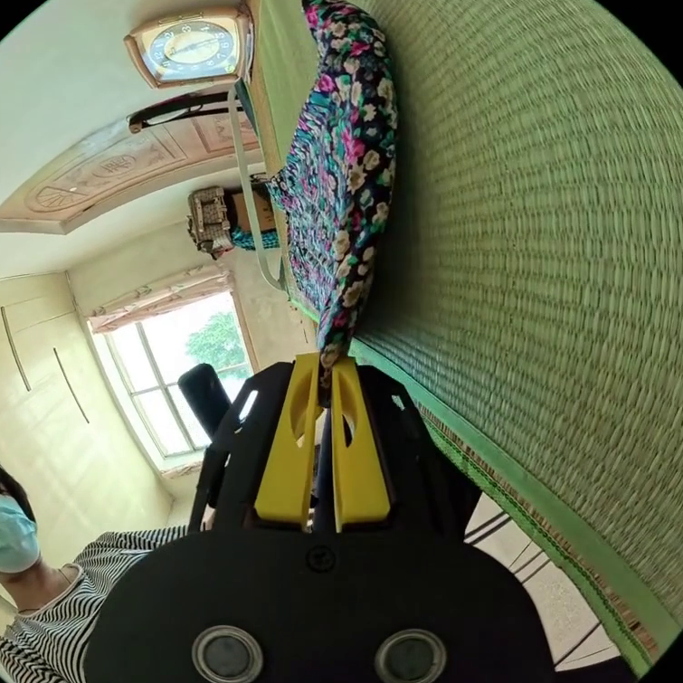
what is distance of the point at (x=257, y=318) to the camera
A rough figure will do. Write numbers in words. Two hundred eighty-nine centimetres
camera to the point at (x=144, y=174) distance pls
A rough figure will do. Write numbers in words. One hundred twenty centimetres
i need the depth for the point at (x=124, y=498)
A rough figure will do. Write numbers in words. Two hundred sixteen centimetres
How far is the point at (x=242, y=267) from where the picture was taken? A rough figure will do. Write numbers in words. Two hundred sixty-three centimetres
